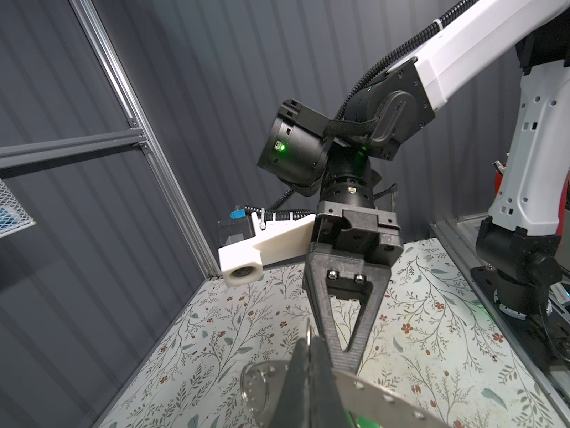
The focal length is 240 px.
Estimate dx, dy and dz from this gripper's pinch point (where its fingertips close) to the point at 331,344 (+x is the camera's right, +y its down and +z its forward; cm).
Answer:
(2.4, 3.2, 6.8)

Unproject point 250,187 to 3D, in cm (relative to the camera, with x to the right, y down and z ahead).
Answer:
(-9.7, -7.4, 72.9)

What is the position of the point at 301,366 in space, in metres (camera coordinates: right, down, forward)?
(0.006, 0.045, 0.076)

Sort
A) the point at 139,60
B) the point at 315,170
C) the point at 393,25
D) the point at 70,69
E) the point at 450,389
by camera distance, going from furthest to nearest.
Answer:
the point at 139,60, the point at 70,69, the point at 393,25, the point at 450,389, the point at 315,170

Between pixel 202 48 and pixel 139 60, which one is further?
pixel 139 60

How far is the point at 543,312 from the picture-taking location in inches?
12.29

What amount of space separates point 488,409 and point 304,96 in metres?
0.632

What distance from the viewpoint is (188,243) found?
0.825 meters

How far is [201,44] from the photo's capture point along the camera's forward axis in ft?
2.008

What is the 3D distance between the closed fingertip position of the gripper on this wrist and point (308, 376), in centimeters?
2.1

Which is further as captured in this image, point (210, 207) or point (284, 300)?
point (210, 207)

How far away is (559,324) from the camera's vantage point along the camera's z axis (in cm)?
30.9

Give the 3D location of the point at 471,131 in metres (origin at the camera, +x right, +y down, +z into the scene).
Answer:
(0.457, -0.189, 0.544)

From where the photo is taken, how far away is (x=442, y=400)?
0.298m

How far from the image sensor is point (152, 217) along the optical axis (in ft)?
2.358

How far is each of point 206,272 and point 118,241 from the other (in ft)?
1.015

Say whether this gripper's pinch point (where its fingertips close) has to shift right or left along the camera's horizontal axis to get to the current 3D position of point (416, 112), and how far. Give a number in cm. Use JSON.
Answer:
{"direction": "right", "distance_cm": 11.2}

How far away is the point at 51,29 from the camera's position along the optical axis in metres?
0.570

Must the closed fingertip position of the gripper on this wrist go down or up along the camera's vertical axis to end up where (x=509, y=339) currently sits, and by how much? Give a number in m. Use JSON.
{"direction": "down", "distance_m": 0.124}

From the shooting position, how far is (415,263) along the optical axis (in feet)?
1.758

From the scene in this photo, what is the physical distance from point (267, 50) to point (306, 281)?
56.9 cm

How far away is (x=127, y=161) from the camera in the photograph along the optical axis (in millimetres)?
680

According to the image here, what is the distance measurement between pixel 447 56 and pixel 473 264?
42.7 centimetres

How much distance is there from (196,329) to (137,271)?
204mm

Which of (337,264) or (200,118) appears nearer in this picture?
(337,264)

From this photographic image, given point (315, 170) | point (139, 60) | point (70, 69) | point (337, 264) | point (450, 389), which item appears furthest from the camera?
point (139, 60)

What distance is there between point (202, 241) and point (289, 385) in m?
0.814
